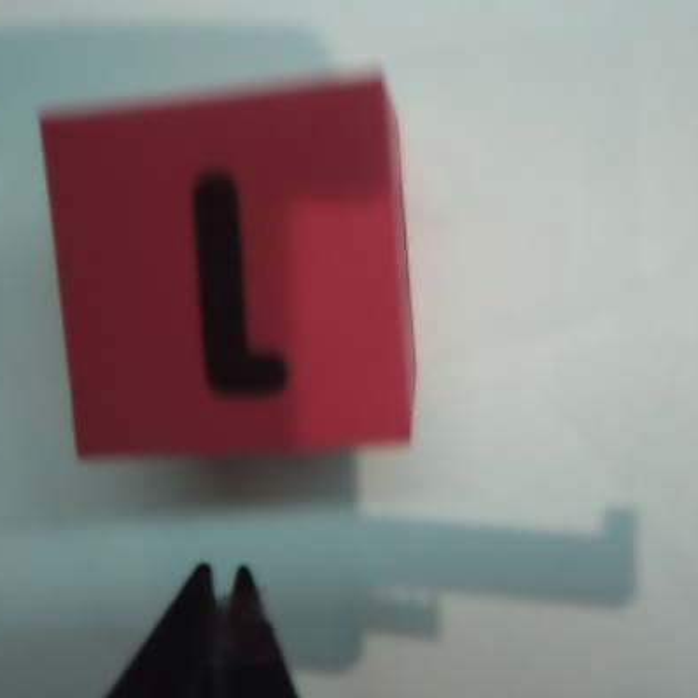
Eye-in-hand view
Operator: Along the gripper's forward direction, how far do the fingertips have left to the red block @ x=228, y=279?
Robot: 0.034 metres
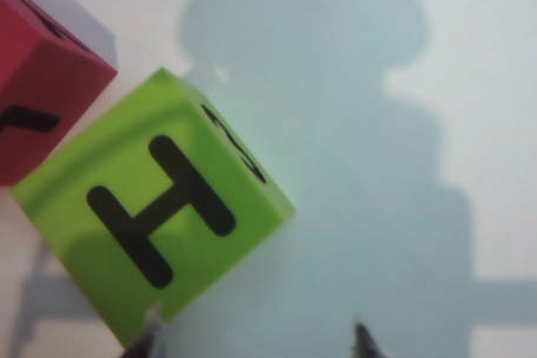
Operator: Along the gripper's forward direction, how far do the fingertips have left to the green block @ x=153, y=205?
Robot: 0.044 metres
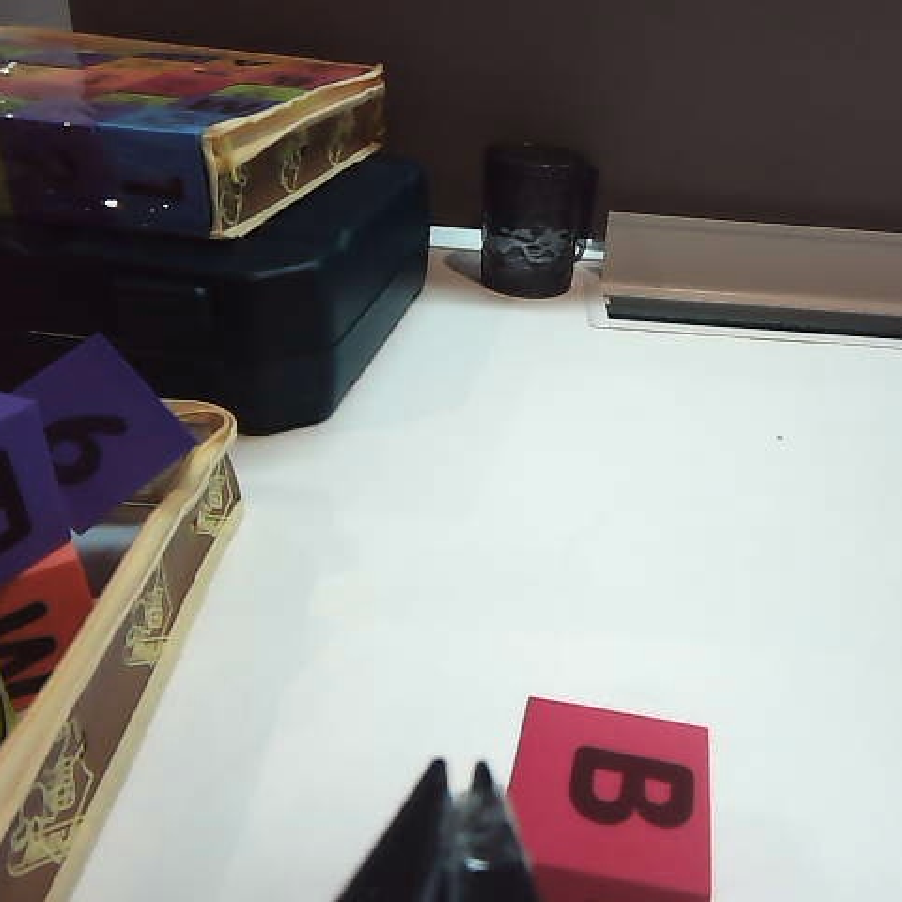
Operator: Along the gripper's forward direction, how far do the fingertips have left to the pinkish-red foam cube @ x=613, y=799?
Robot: 0.079 metres
